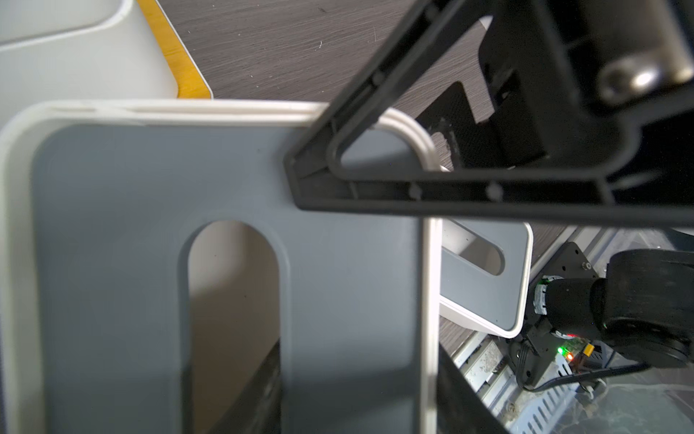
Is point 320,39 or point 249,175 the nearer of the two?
point 249,175

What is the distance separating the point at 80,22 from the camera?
107 mm

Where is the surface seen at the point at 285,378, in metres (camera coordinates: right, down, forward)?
(-0.017, 0.042, 0.069)

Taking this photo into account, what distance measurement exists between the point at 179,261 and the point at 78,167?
0.037 metres

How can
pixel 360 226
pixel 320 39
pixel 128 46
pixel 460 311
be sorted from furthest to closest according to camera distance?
pixel 320 39 → pixel 460 311 → pixel 128 46 → pixel 360 226

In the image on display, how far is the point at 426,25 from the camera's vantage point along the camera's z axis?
0.056m

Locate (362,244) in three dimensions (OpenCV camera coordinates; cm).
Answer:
(0.4, 0.7, 6.7)

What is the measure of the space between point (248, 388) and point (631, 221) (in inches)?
3.72

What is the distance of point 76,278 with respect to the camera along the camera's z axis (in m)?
0.071

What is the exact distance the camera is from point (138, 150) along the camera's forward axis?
0.228 feet

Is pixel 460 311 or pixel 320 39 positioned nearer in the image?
pixel 460 311

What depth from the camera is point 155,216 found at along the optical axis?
0.233 feet

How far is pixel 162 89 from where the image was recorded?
0.151 metres

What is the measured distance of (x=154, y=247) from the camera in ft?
0.234

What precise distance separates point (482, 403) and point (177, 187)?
9.8 cm

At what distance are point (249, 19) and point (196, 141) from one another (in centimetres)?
33.9

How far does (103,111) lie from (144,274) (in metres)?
0.043

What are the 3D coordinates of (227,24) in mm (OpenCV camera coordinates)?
(-149, -225, 300)

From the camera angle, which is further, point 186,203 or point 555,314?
point 555,314

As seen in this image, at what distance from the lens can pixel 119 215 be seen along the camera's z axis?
2.80 inches

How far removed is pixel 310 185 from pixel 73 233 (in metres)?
0.070

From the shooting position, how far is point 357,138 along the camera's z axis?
64mm

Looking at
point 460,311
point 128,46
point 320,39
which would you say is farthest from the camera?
point 320,39
